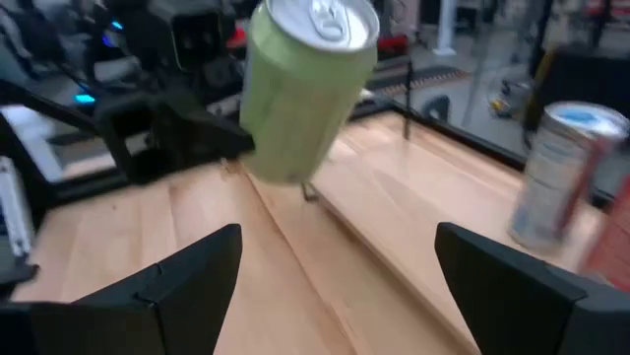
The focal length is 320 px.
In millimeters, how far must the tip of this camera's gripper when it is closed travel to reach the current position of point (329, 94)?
71

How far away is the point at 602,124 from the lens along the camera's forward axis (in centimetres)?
25.1

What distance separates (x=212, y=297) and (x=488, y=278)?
7.0cm

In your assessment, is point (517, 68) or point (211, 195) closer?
point (211, 195)

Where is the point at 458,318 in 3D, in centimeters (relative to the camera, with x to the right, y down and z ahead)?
(12.3, 11.6, 26.7)

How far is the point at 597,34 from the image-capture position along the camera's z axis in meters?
2.373

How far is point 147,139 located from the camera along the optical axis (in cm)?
22.5

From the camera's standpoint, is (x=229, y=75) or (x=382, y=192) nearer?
(x=229, y=75)

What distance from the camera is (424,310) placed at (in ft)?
1.063

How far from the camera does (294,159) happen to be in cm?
19.3

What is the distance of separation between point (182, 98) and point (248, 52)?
0.270 feet

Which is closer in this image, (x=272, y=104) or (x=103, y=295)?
(x=103, y=295)

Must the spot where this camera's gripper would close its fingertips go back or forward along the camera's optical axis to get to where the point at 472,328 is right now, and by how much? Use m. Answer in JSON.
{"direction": "back", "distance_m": 0.022}

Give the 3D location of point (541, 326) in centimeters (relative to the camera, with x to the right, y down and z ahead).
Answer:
(4.6, 3.0, 6.3)

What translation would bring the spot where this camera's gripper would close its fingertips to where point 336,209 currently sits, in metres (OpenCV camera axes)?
(0.019, 0.019, 0.300)

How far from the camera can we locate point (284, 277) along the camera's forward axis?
0.376 meters

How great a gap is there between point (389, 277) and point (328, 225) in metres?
0.119

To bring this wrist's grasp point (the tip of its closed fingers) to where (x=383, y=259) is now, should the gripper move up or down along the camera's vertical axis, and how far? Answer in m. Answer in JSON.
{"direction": "down", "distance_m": 0.066}

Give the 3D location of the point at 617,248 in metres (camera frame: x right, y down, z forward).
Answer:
(0.230, 0.051, 0.238)

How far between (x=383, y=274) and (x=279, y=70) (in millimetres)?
291

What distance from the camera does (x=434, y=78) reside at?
3.609 meters

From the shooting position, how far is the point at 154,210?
20.31 inches

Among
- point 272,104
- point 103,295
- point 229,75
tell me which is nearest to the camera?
point 103,295

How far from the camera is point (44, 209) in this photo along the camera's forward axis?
0.537 metres

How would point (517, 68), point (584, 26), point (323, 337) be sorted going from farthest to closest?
point (517, 68)
point (584, 26)
point (323, 337)

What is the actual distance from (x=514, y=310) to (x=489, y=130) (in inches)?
107.35

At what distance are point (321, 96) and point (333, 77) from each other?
0.011 meters
